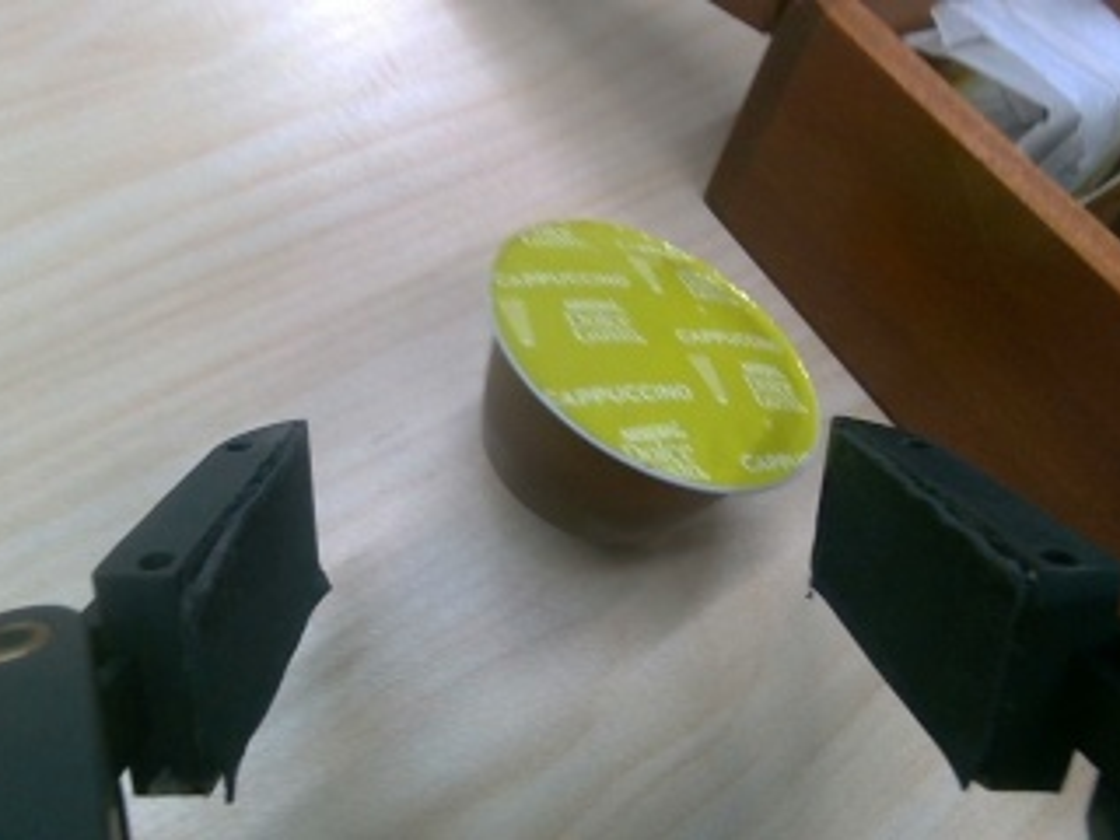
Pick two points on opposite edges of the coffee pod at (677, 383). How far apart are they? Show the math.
Actual size ≈ 4.8 cm
Edge pixels: (488, 383), (810, 383)
Size in the image = 810 - 488 = 322 px
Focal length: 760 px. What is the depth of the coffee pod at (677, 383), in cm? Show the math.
Depth = focal length · actual size / size in the image = 760 · 4.8 / 322 = 11.3 cm
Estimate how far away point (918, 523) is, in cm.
7.7
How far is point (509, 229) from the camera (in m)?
0.16
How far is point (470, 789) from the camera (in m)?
0.12
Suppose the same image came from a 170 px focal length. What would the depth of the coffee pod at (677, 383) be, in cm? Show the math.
Depth = focal length · actual size / size in the image = 170 · 4.8 / 322 = 2.5 cm
